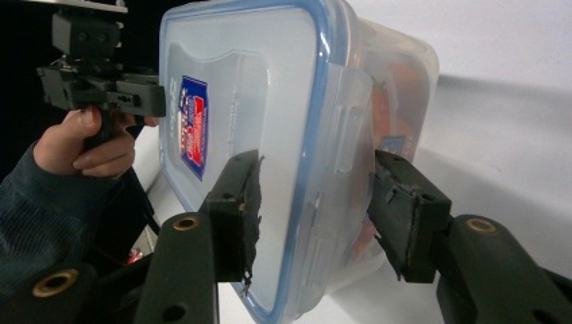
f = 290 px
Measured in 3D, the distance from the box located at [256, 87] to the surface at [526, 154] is 120 mm.
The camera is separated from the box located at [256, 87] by 100 mm.
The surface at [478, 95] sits 151 mm from the camera.
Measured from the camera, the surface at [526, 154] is 127 mm away.
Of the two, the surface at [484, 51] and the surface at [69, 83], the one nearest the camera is the surface at [484, 51].
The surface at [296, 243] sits 85 mm from the camera.
